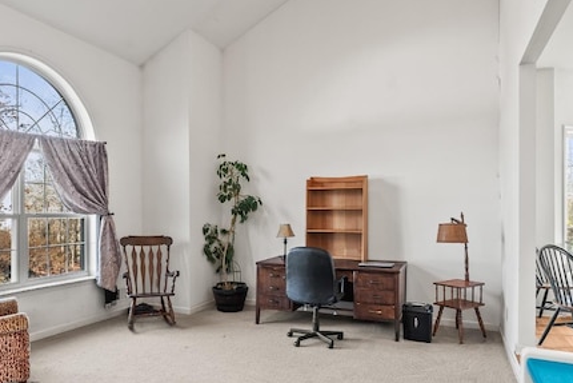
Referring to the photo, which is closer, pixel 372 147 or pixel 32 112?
pixel 32 112

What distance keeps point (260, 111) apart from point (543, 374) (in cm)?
483

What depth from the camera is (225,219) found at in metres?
5.80

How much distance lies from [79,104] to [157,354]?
276 centimetres

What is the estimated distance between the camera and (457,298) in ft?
14.6

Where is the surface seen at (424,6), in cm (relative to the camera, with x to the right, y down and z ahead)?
(149, -201, 511)

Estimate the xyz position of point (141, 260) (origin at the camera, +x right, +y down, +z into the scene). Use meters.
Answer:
(-1.61, 0.77, 4.84)

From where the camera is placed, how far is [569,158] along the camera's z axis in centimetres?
605

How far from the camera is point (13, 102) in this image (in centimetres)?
411

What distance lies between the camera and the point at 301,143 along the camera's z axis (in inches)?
218

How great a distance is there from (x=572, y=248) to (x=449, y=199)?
2.09 m

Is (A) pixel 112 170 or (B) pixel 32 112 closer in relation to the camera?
(B) pixel 32 112

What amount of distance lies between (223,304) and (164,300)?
0.71 m

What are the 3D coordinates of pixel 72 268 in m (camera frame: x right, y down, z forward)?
(-2.32, 0.84, 4.67)

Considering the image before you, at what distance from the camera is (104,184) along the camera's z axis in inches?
191

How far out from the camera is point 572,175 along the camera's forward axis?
6068 millimetres

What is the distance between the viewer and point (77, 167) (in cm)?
455

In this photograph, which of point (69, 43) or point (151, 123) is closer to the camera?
point (69, 43)

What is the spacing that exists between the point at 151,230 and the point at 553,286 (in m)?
4.17

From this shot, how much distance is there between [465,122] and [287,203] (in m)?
2.16

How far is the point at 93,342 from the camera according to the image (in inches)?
158
